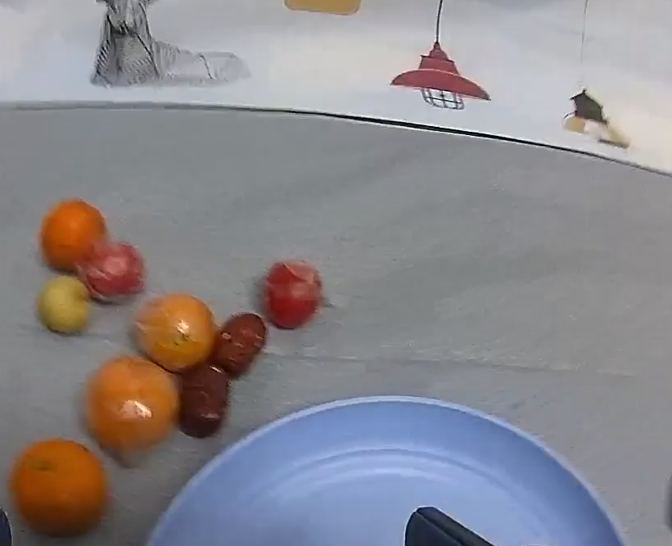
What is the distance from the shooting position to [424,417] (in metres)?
0.256

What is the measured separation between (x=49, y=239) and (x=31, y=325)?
47 millimetres

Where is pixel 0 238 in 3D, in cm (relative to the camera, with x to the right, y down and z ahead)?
(-19.4, -2.6, 32.2)

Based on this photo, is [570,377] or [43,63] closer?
[570,377]

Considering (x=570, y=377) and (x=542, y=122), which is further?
(x=542, y=122)

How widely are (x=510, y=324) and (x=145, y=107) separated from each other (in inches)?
11.61

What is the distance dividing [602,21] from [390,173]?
29.0 cm

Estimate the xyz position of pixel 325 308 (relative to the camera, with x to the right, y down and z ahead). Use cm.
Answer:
(-0.6, 1.8, 32.4)

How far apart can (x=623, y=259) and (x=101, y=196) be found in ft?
1.114

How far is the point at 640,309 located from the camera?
35.5 centimetres

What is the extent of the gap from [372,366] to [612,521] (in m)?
0.139

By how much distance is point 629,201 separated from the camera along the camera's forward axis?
430 millimetres

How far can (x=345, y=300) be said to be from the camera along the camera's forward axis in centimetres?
32.8

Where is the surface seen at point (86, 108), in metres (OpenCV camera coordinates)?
(-0.181, -0.129, 0.424)

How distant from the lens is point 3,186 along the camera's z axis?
35.4cm

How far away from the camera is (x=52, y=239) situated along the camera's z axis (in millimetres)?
296

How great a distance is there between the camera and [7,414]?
0.250m

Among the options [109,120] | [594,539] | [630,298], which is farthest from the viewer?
[109,120]

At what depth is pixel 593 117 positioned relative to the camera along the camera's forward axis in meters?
0.499

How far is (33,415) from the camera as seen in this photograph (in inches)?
9.96

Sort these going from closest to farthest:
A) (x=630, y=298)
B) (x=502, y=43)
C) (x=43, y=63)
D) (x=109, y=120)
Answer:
1. (x=630, y=298)
2. (x=109, y=120)
3. (x=43, y=63)
4. (x=502, y=43)

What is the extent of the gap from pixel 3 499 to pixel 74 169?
0.226 m

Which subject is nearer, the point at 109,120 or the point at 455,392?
the point at 455,392
